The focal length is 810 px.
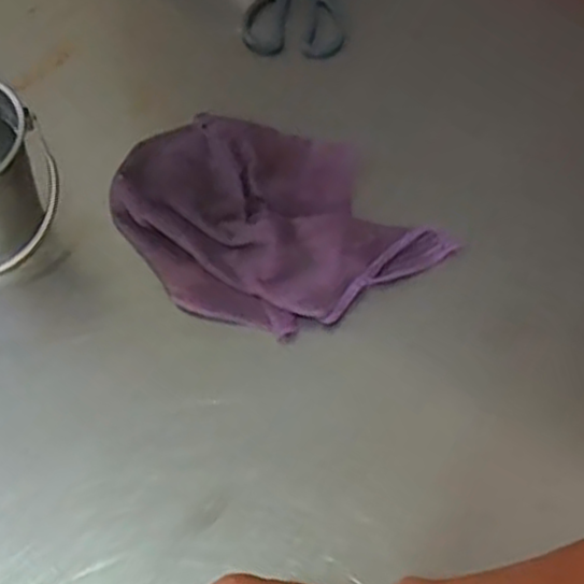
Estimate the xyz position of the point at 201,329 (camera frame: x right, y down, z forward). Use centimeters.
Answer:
(-7.7, 3.2, 70.1)

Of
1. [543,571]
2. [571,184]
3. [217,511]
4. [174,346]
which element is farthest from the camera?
[571,184]

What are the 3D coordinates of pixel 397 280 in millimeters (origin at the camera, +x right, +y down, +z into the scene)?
(96, -11, 737)

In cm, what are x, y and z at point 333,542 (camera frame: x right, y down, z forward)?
(3.2, 19.0, 61.5)

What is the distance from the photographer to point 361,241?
0.729m

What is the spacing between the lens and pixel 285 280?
70.3cm

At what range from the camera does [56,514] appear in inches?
24.08

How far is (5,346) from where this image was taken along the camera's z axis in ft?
2.256

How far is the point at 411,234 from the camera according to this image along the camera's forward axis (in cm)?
73.6

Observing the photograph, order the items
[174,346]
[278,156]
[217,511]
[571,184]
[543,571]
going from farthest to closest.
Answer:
[571,184] → [278,156] → [174,346] → [217,511] → [543,571]

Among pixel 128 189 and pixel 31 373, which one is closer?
pixel 31 373

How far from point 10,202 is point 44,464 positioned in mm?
222

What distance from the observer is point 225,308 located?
2.319 feet

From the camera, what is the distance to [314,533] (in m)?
0.618

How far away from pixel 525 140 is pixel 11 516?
1187 mm

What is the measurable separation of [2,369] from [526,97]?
3.528ft

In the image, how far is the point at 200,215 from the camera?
73.2cm

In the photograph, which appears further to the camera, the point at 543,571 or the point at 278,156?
the point at 278,156

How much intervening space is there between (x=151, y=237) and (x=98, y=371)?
0.438ft

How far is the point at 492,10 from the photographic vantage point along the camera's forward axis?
1.316 meters

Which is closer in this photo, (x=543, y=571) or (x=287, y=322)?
(x=543, y=571)

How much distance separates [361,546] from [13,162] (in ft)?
1.355

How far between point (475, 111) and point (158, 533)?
1.111 metres
